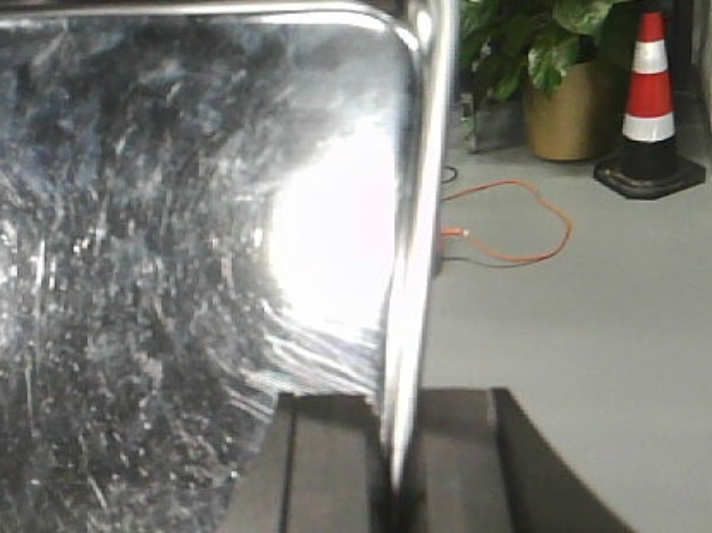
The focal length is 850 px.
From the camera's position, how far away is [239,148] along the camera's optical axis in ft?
0.567

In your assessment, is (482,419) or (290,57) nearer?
(482,419)

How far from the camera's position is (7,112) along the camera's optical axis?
0.188 meters

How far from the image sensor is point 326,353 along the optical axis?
159 millimetres

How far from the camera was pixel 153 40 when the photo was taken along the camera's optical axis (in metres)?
0.183

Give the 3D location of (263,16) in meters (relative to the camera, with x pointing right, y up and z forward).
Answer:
(-0.020, 0.054, 0.179)

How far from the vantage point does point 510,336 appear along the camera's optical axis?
1.930 metres

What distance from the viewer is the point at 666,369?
1682 mm

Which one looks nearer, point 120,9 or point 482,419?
point 482,419

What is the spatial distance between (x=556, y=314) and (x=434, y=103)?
182.0 cm

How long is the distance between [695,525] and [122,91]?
4.632 feet

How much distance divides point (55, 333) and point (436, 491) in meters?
0.104

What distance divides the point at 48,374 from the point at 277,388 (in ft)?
0.155

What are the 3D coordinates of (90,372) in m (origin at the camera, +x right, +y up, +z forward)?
(-0.053, -0.021, 0.171)

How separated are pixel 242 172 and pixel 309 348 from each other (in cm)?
3.9

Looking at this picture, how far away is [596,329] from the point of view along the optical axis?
6.056 ft

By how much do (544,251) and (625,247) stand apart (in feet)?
0.635

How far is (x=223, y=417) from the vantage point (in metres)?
0.162

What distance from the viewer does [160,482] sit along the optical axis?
0.164m

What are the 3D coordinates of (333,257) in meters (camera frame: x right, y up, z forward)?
(-0.004, 0.002, 0.164)

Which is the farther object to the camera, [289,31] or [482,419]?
[289,31]
